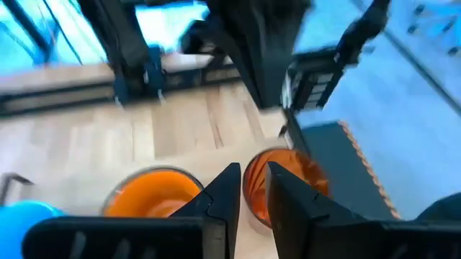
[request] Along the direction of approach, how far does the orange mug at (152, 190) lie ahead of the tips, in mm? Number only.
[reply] 146
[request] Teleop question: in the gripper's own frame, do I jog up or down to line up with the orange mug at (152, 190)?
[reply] down
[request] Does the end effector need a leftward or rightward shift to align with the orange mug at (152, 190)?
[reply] left
